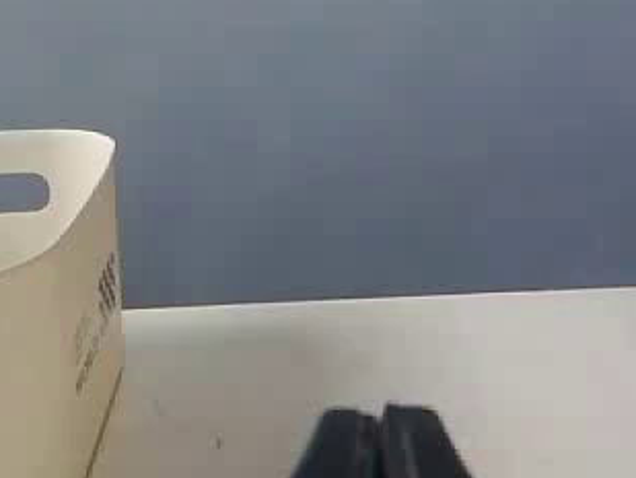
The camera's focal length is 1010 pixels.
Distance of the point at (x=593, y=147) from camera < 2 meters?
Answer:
yes
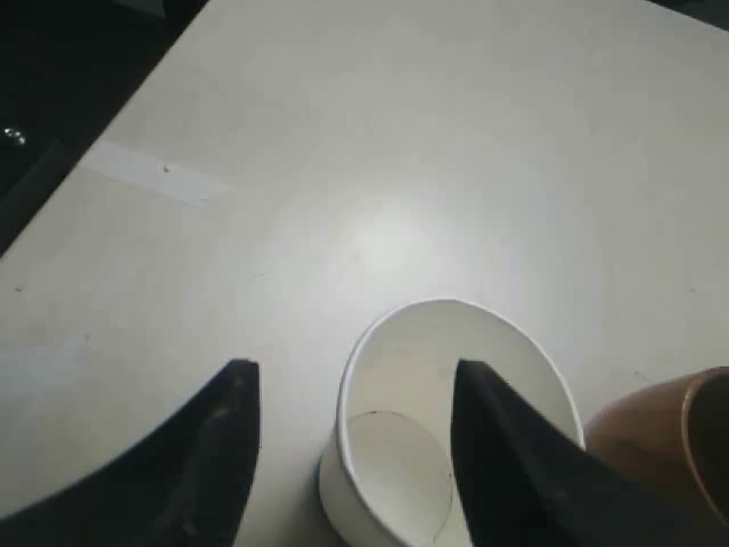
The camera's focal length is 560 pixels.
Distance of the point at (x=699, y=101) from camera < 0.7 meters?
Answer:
yes
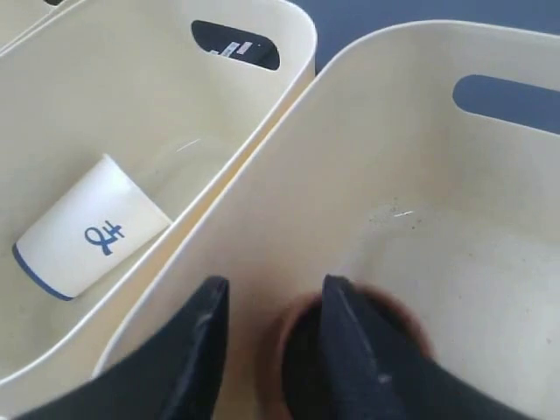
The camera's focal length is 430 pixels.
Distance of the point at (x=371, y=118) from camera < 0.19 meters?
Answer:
no
